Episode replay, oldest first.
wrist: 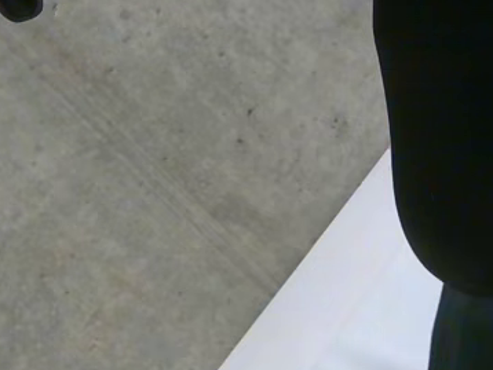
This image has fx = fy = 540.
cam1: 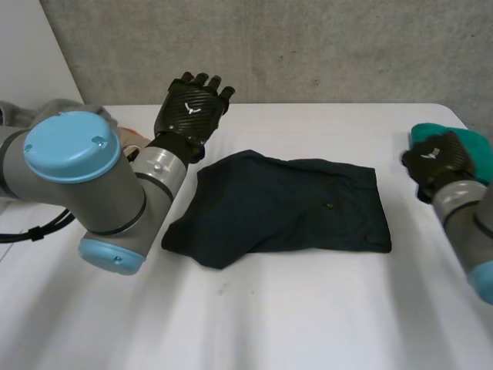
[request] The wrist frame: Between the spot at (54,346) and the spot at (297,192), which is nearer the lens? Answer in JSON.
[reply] {"result": "spot at (54,346)"}
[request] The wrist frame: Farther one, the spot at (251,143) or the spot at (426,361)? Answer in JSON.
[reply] {"result": "spot at (251,143)"}
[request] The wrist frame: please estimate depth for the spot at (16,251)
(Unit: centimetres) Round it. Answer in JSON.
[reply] {"result_cm": 56}
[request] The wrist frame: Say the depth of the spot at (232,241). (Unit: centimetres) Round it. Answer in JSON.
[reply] {"result_cm": 64}
